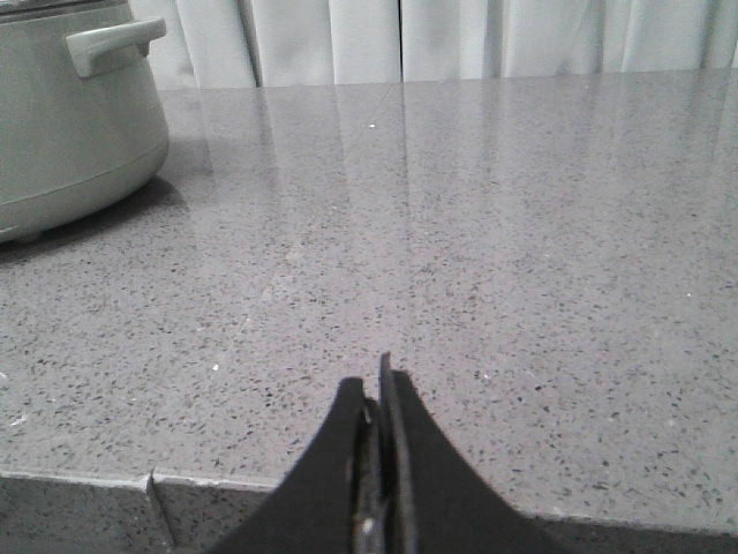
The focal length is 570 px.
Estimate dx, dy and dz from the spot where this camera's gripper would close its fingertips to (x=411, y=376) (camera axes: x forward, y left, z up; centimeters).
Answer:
(11.7, -1.6, -1.5)

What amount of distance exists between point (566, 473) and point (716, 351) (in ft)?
0.321

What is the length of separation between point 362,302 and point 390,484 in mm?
195

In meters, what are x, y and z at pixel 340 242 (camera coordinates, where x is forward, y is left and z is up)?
(0.346, 0.015, 0.013)

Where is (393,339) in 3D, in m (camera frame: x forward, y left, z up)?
(0.257, -0.013, -0.035)

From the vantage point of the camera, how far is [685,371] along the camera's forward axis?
0.740 ft

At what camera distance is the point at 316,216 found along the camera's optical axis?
1.258 ft

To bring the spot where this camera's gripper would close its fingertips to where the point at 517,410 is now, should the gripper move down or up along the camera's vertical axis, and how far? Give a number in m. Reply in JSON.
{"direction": "down", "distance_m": 0.023}

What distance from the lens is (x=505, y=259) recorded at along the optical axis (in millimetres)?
314

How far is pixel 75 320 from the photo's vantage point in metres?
0.291

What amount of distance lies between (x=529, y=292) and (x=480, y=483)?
21.8 cm

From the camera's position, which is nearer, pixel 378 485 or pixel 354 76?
pixel 378 485

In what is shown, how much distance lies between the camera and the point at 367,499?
0.080 metres

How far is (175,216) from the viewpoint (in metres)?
0.400

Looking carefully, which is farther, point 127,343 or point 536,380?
point 127,343

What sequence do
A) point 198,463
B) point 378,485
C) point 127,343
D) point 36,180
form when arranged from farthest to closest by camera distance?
point 36,180 → point 127,343 → point 198,463 → point 378,485

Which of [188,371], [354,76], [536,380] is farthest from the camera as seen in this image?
[354,76]

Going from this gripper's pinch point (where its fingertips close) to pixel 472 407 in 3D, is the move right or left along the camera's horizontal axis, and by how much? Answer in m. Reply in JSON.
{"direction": "right", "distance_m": 0.037}

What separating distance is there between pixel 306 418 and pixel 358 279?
0.104 m

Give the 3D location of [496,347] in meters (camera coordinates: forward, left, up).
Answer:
(0.246, -0.057, -0.036)

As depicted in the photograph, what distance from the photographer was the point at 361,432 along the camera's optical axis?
3.61 inches

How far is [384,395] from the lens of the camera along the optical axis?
0.336 ft

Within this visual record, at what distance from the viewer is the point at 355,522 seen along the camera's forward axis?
6.8cm

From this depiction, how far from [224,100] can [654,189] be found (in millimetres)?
519

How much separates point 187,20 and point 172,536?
696 millimetres

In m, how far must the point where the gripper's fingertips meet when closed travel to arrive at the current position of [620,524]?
0.101
